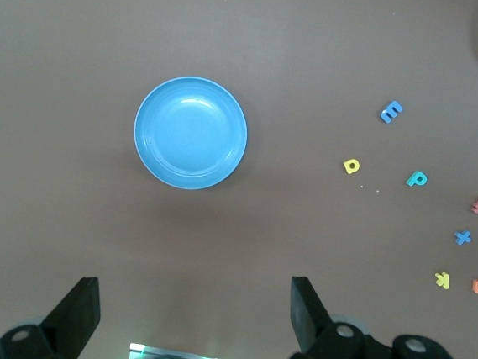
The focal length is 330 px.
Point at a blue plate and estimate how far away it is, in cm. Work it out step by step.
Position in the image: (191, 132)
Edge pixels: (134, 132), (246, 132)
Size in the image = 246 - 134 = 112 px
Real size ≈ 19.5 cm
Depth = focal length × real size / size in the image = 330 × 19.5 / 112 = 57.5 cm
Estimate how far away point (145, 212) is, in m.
0.624
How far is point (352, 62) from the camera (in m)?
0.561
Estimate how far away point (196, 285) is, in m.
0.654
